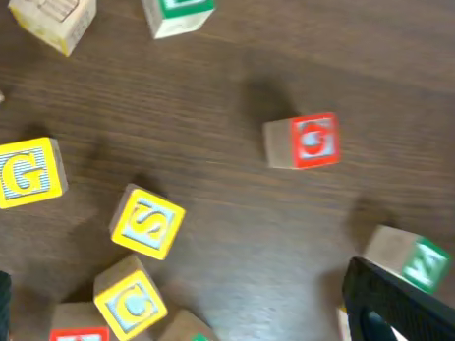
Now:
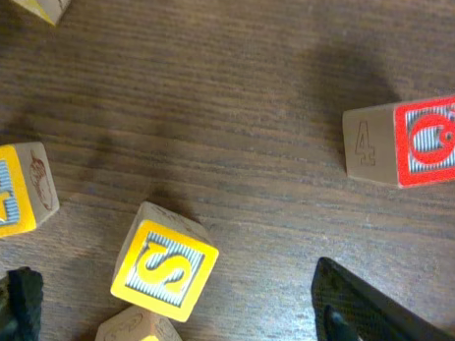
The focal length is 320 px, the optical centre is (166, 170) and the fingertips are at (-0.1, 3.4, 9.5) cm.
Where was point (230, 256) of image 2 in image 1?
[190, 224]
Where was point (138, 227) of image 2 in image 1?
[130, 195]
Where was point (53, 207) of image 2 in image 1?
[65, 186]
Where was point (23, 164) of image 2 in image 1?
[53, 151]
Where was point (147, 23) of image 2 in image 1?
[132, 58]
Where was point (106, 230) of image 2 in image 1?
[101, 204]
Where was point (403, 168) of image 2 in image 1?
[297, 157]
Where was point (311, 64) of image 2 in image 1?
[242, 91]
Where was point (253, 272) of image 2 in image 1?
[206, 235]
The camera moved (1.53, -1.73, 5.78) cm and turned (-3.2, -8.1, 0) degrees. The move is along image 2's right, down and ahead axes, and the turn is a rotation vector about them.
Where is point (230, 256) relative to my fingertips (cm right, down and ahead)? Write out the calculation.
Same point in image 1: (190, 224)
Lens distortion: small
With the camera's turn undone = (190, 224) rotated by (3.2, 8.1, 0) degrees = (236, 207)
Shift in y = 207 − 256 = -49 px
Pixels from centre = 207 − 170 = 37 px
Depth = (focal length × move down − pixels from centre × move ahead) ÷ shift = (320 × (-1.73) − 37 × 5.78) ÷ (-49) = (-553.6 − 213.86) ÷ (-49) = -767.46 ÷ (-49) = 15.7 cm
Right of the camera = (x − centre x) × depth ÷ focal length = (230 − 166) × 15.7 ÷ 320 = 3.1 cm
Down from the camera = (y − centre y) × depth ÷ focal length = (256 − 170) × 15.7 ÷ 320 = 4.2 cm
From the fingertips = (right, down, depth) − fingertips = (3.1, 4.2, 15.7) − (-0.1, 3.4, 9.5) = (3.2, 0.8, 6.2) cm
Between the fingers? no
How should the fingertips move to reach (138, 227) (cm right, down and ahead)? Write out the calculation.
Same point in image 1: (130, 195)
Lens distortion: small
With the camera's turn undone = (130, 195) rotated by (3.2, 8.1, 0) degrees = (175, 177)
Shift in y = 177 − 227 = -50 px
Pixels from centre = 177 − 170 = 7 px
Depth = (focal length × move down − pixels from centre × move ahead) ÷ shift = (320 × (-1.73) − 7 × 5.78) ÷ (-50) = (-553.6 − 40.46) ÷ (-50) = -594.06 ÷ (-50) = 11.9 cm
Right of the camera = (x − centre x) × depth ÷ focal length = (138 − 166) × 11.9 ÷ 320 = -1.0 cm
Down from the camera = (y − centre y) × depth ÷ focal length = (227 − 170) × 11.9 ÷ 320 = 2.1 cm
From the fingertips = (right, down, depth) − fingertips = (-1.0, 2.1, 11.9) − (-0.1, 3.4, 9.5) = (-0.9, -1.3, 2.4) cm
Between the fingers? no
